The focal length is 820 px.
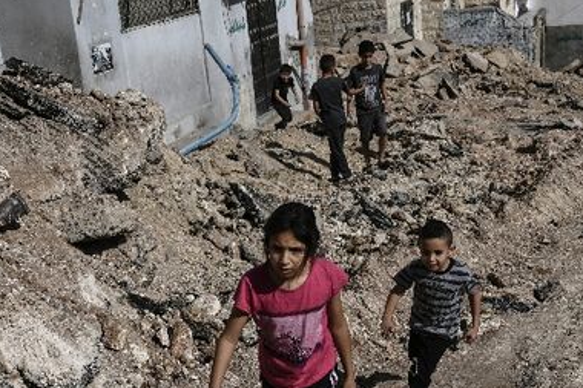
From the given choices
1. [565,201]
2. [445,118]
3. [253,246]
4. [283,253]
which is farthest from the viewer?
[445,118]

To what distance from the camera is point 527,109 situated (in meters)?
16.2

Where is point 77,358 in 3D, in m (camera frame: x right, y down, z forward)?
(-1.37, 1.05, 5.12)

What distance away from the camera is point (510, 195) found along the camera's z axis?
10.4 metres

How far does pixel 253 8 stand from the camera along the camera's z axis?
45.4 ft

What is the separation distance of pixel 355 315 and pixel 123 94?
338 centimetres

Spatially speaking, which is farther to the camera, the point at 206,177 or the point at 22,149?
the point at 206,177

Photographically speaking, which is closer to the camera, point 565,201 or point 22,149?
point 22,149

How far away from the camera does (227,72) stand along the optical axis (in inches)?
479

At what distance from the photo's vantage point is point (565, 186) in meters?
11.1

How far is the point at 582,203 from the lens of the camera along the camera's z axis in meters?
11.2

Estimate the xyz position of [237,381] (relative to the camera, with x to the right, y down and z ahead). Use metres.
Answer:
(-0.38, 1.30, 5.59)

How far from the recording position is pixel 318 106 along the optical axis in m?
10.3

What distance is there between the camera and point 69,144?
23.3 ft

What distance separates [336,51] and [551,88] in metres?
4.86

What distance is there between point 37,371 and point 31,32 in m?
4.95

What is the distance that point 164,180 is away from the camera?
26.7ft

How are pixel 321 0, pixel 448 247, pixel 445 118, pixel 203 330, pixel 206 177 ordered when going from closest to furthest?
pixel 448 247 → pixel 203 330 → pixel 206 177 → pixel 445 118 → pixel 321 0

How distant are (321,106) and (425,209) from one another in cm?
188

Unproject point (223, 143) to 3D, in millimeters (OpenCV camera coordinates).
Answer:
(-951, -686, 11360)

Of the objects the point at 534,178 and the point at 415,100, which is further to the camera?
the point at 415,100

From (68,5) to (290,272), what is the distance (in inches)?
234

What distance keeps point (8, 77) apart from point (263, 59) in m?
7.25
